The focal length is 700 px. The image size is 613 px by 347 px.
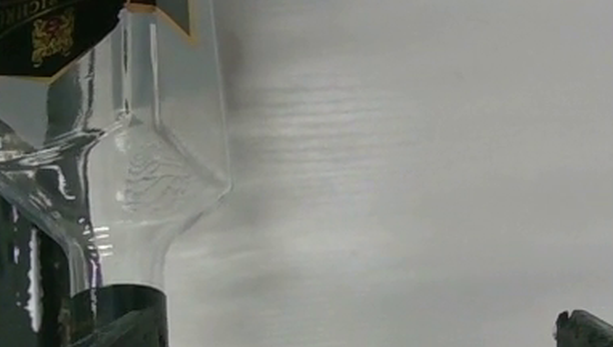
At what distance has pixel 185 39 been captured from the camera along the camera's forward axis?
252mm

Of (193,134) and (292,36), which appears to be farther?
(292,36)

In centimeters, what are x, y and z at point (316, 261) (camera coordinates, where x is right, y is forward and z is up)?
(0.6, 32.5, -4.1)

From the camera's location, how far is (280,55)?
0.35 metres

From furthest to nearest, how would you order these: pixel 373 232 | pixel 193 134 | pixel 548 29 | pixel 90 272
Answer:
pixel 548 29, pixel 373 232, pixel 193 134, pixel 90 272

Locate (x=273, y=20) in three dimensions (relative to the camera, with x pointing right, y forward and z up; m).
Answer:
(-0.015, 0.358, 0.075)

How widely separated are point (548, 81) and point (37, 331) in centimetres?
27.1

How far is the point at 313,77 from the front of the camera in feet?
1.14

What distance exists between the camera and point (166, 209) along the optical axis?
0.23 meters

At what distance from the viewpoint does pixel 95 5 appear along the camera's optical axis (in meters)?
0.24

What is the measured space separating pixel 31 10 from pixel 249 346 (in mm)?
164

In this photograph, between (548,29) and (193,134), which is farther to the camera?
(548,29)

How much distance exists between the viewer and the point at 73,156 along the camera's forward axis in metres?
0.22

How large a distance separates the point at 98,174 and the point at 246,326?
0.12 m

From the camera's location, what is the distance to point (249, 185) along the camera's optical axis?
0.34 m

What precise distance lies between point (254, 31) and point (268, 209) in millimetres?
91

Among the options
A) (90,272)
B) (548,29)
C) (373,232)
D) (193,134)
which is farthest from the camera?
(548,29)

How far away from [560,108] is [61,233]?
0.779ft

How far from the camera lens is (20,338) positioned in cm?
32.1

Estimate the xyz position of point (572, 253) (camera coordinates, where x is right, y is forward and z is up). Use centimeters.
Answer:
(12.7, 31.8, -3.8)

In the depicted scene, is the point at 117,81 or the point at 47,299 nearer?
the point at 117,81

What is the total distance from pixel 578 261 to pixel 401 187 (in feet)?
0.30

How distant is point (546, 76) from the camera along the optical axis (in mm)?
342
